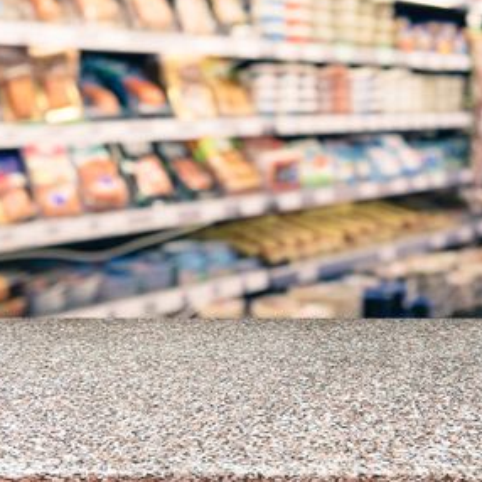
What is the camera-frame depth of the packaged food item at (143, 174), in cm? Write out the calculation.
Edges: (129, 143), (153, 203)
True span parallel to the image plane ≈ 18.8 cm
Apparent span = √((153 − 129)² + (203 − 143)²) = 65 px
Focal length ≈ 740 px
Depth = focal length × true span ÷ apparent span = 740 × 18.8 ÷ 65 = 214.0 cm
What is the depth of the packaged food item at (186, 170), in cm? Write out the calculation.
Edges: (173, 142), (203, 197)
True span parallel to the image plane ≈ 18.9 cm
Apparent span = √((203 − 173)² + (197 − 142)²) = 63 px
Depth = focal length × true span ÷ apparent span = 740 × 18.9 ÷ 63 = 222.0 cm
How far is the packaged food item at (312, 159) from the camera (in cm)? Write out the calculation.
Edges: (308, 139), (320, 186)
True span parallel to the image plane ≈ 16.7 cm
Apparent span = √((320 − 308)² + (186 − 139)²) = 49 px
Depth = focal length × true span ÷ apparent span = 740 × 16.7 ÷ 49 = 252.2 cm
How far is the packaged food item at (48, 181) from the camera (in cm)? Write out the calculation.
Edges: (44, 144), (63, 216)
True span parallel to the image plane ≈ 19.8 cm
Apparent span = √((63 − 44)² + (216 − 144)²) = 74 px
Depth = focal length × true span ÷ apparent span = 740 × 19.8 ÷ 74 = 198.0 cm
